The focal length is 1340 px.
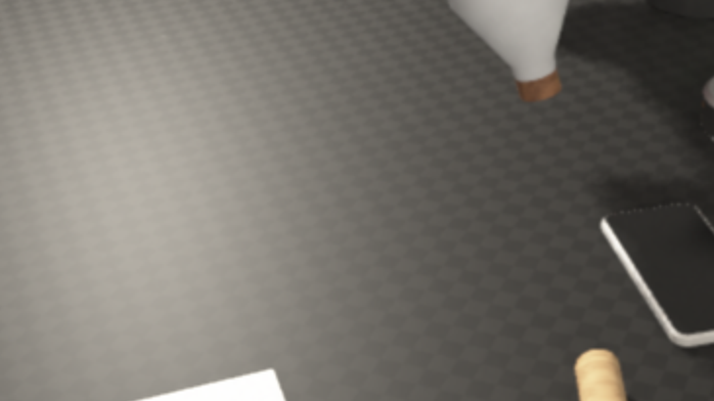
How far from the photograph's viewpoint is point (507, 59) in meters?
0.91

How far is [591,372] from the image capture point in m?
0.74

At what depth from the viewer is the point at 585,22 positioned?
3.927 ft

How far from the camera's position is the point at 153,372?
0.81 metres

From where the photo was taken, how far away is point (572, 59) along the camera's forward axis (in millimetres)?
1133

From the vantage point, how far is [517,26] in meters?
0.88

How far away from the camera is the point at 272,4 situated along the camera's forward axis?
127.3cm

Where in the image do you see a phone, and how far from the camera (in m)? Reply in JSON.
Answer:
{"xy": [689, 274], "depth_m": 0.842}

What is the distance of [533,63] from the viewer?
0.91 meters
